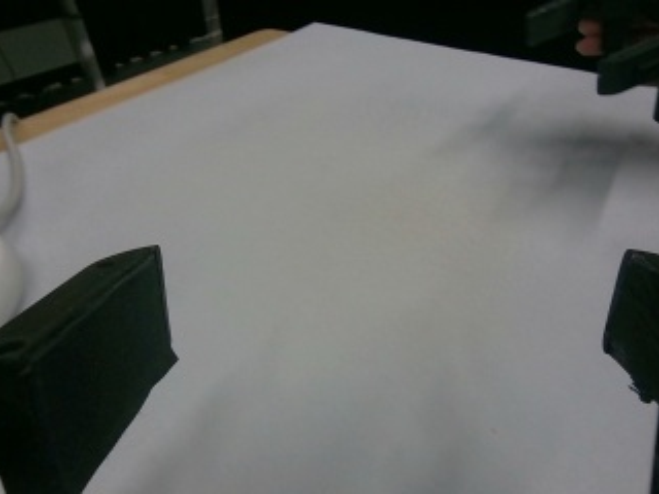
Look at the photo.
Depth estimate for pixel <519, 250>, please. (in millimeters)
Around 286 mm.
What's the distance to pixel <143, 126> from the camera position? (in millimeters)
Roughly 425 mm.
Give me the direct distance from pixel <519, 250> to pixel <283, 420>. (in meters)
My estimate is 0.184 m.
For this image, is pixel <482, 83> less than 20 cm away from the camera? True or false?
false
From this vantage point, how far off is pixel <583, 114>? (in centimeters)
About 44.1 cm from the camera.
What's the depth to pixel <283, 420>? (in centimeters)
The depth is 20.0 cm.
